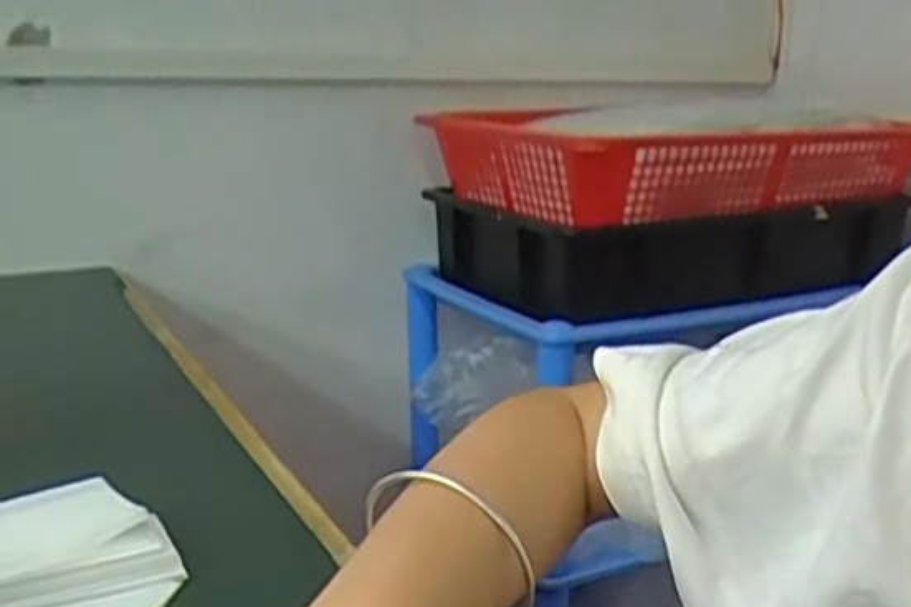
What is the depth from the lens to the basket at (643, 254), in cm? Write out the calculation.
Opposite edges: (438, 245), (897, 251)
True span across the line of sight ≈ 42.2 cm
Span in the image = √((897 − 438)² + (251 − 245)²) = 459 px
Focal length ≈ 1010 px
Depth = focal length × true span / span in the image = 1010 × 42.2 / 459 = 92.9 cm
